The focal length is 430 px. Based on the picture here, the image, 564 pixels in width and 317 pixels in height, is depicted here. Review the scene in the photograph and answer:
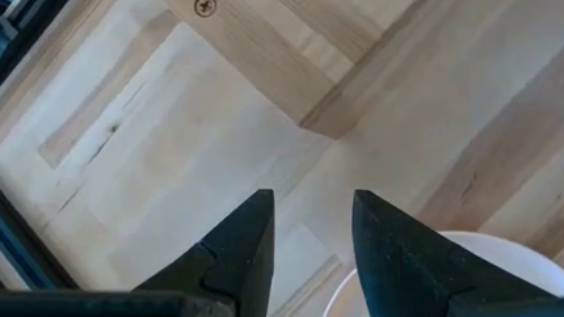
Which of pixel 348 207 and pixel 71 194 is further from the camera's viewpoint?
pixel 71 194

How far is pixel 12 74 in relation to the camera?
370 mm

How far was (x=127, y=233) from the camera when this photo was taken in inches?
13.62

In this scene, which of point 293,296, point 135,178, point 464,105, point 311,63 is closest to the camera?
point 311,63

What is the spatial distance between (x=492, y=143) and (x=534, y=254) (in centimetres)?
7.4

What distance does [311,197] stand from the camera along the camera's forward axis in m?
0.314

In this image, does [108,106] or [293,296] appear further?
[108,106]

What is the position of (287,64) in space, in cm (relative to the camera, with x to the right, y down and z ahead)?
(0.2, -3.2, 14.5)

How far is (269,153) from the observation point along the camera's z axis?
32.0 cm

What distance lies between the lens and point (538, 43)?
28.0 centimetres

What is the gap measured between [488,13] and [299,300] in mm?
242

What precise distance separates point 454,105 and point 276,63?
189 millimetres

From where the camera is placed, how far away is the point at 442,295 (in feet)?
0.205

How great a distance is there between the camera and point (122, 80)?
1.139ft

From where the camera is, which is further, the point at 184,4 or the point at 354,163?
the point at 354,163

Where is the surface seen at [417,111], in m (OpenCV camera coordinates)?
(0.095, -0.033, 0.297)

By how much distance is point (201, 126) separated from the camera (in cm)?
33.2

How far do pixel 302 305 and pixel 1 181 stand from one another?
28.2 cm

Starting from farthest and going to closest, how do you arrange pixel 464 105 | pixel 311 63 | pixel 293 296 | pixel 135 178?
1. pixel 135 178
2. pixel 293 296
3. pixel 464 105
4. pixel 311 63

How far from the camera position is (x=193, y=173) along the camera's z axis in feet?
1.095

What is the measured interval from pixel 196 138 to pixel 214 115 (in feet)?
0.075

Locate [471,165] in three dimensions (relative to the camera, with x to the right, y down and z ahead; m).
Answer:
(0.129, 0.005, 0.289)

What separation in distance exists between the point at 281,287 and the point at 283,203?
0.202 ft
